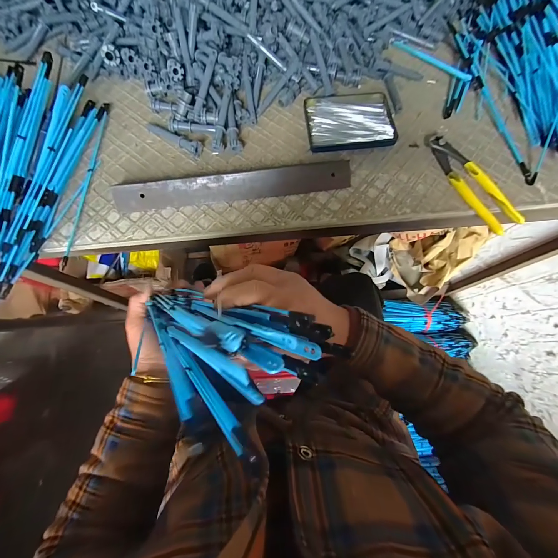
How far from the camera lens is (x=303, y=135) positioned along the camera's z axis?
40.7 cm

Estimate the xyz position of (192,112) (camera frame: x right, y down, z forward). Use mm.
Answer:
(-125, -242, 393)

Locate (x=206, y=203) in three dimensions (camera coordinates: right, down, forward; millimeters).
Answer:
(-98, -103, 369)

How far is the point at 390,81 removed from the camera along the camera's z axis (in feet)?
1.415

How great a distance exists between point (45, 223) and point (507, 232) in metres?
1.024

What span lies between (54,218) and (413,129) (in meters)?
0.525

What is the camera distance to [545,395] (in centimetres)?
67.5

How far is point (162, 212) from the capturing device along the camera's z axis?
36.7 cm

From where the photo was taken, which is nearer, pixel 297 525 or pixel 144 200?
pixel 297 525

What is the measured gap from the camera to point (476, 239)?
764 millimetres

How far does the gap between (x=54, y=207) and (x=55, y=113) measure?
0.408 feet

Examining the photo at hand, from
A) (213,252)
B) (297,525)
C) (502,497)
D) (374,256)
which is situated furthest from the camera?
(213,252)

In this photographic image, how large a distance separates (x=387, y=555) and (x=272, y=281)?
190 millimetres

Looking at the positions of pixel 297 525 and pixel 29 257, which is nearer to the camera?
pixel 297 525

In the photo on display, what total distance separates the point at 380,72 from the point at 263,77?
0.620 feet

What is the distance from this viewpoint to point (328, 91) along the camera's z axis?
422 mm

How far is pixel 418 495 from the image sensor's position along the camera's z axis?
0.196 m

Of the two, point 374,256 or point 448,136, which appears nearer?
point 448,136

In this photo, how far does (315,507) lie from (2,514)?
4.662ft

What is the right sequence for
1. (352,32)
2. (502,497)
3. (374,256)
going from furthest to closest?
(374,256)
(352,32)
(502,497)

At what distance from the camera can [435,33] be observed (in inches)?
17.72

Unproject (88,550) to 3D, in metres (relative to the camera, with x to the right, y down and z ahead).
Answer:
(-0.166, 0.237, 0.236)

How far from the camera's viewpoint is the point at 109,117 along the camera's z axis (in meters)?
0.410
